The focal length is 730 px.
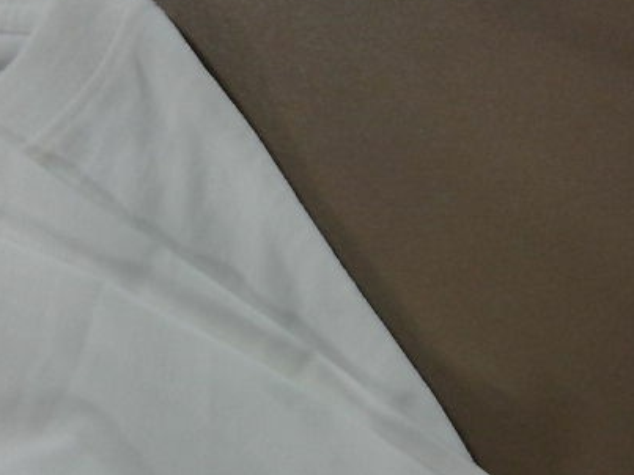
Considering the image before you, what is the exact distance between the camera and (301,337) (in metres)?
0.18

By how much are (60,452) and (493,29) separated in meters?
0.16

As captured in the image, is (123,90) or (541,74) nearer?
(541,74)

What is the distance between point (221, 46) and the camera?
0.19 metres

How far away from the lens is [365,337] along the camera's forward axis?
17.8 centimetres

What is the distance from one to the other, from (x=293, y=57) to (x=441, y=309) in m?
0.07

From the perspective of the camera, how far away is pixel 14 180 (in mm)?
208

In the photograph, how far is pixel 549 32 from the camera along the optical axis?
0.17 m

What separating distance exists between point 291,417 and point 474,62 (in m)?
0.10

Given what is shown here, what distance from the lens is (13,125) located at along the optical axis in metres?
0.21

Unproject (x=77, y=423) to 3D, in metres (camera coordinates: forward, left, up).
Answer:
(0.201, 0.063, -0.049)

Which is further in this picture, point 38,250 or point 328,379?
point 38,250

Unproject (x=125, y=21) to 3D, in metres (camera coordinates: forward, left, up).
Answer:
(0.197, 0.051, 0.058)

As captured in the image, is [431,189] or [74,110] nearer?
[431,189]

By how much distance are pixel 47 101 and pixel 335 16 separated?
83 millimetres

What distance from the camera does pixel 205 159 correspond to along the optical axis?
0.624 ft

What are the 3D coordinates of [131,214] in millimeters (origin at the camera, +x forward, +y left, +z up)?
(196, 49, 6)

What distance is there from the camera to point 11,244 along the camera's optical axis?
20.8cm

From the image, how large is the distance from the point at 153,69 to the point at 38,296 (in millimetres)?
69

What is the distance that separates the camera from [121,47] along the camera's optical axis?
19.7 cm
